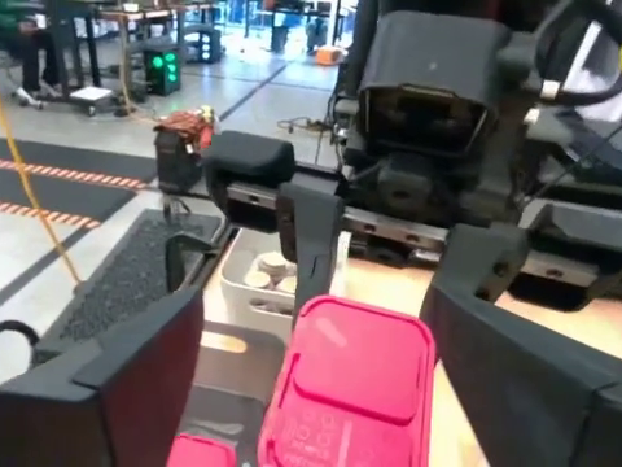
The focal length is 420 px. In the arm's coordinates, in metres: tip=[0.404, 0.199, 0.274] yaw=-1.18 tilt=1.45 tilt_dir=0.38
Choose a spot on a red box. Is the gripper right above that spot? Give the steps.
Red box: pixel (349, 413)
Spot straight below the gripper: (305, 401)
Offset right in the picture ≈ 0.013 m
Offset up in the picture ≈ -0.003 m
Picture right, in the arm's axes = (cos(yaw), sin(yaw)) = (cos(-1.18), sin(-1.18)) = (0.381, -0.925)
Picture up, in the arm's axes = (-sin(yaw), cos(yaw)) = (0.925, 0.381)
Move = offset right × picture right + offset up × picture up = 0.013 × (0.381, -0.925) + (-0.003) × (0.925, 0.381) = (0.002, -0.013) m
Target = tip + move = (0.404, 0.199) + (0.002, -0.013) = (0.406, 0.186) m
Distance to move = √(0.002² + (-0.013)²) = 0.013 m
Lined up (within 0.02 m)? 0.013 < 0.02, so yes
